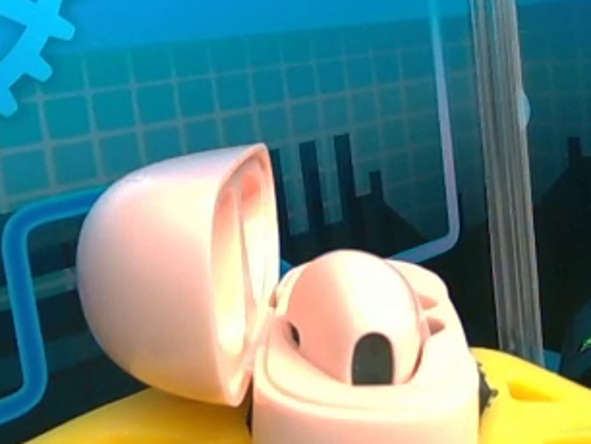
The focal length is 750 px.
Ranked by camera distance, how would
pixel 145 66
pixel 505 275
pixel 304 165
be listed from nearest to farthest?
pixel 145 66 < pixel 304 165 < pixel 505 275

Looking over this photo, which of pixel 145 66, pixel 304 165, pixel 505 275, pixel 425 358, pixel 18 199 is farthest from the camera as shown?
pixel 505 275

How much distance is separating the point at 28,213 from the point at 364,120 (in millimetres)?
339

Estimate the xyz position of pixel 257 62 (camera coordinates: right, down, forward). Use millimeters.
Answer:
(-34, -146, 681)

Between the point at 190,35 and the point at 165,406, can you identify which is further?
the point at 190,35

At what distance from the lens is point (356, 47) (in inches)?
29.37

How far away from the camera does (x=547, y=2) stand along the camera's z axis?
0.79m

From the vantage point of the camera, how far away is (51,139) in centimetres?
58.1

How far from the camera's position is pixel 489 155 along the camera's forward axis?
2.849 ft

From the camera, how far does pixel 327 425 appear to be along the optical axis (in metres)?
0.06

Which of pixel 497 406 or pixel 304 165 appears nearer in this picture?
pixel 497 406

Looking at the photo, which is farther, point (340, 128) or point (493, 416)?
point (340, 128)

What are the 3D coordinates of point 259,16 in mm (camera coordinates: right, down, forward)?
(-33, -188, 676)

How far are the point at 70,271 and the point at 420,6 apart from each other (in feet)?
1.48

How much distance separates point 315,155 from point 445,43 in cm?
21.9

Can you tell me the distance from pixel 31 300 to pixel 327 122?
0.31 m

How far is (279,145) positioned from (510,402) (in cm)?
63.6

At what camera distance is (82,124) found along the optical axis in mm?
593

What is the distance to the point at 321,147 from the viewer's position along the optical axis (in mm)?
733

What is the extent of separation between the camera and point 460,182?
85.5 cm

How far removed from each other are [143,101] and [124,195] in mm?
568

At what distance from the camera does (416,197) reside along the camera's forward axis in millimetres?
818

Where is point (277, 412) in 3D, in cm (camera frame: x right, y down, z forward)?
(-0.1, 1.5, 6.4)
